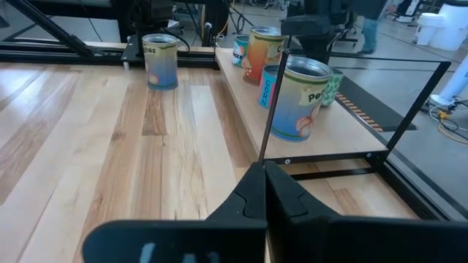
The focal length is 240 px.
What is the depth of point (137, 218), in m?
0.262
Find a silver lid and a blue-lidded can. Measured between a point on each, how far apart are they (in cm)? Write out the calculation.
Silver lid: pixel (306, 66), depth ≈ 30.7 cm
Blue-lidded can: pixel (241, 39), depth ≈ 52.6 cm
Difference across the image ≈ 14.5 cm
Depth difference = 52.6 - 30.7 = 21.9 cm
Straight-line distance = sqrt(difference across the image^2 + depth difference^2) = sqrt(14.5^2 + 21.9^2) = 26.3 cm
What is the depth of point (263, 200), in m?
0.070
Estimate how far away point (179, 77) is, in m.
0.577
